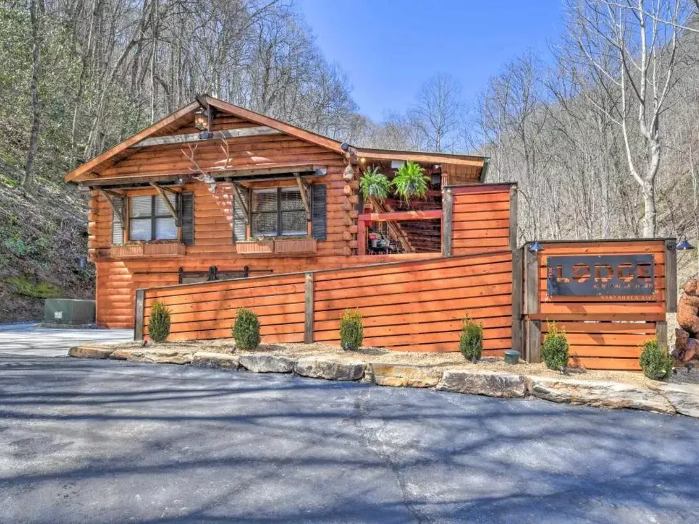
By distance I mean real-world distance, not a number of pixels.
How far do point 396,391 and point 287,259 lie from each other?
6.46m

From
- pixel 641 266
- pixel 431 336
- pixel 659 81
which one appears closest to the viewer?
pixel 641 266

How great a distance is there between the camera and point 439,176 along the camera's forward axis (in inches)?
435

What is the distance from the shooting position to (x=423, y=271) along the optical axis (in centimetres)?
663

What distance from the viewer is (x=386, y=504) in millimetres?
2683

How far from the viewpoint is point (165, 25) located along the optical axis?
76.9 ft

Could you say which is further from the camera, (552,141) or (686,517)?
(552,141)

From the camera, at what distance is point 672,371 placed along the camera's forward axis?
16.6 feet

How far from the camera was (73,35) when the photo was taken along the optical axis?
2089 centimetres

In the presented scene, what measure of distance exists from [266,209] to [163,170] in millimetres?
3412

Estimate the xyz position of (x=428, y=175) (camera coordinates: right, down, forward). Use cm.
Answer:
(208, -228, 1098)

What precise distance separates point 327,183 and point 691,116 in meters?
24.3

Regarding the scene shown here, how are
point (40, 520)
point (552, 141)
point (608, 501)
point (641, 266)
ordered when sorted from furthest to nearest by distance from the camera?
point (552, 141)
point (641, 266)
point (608, 501)
point (40, 520)

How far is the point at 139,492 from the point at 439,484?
6.66ft

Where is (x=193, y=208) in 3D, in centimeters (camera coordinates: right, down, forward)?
(-434, -149, 1168)

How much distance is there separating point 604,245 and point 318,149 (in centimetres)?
750

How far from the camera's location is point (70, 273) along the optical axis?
14.6 metres

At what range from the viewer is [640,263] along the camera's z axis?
5.43 metres

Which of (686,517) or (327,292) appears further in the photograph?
(327,292)

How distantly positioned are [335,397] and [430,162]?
7189 millimetres

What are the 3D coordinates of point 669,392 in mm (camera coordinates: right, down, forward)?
(3561, 1444, 4589)

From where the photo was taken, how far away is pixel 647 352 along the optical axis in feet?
16.8

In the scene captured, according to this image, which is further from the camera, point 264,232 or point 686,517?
point 264,232
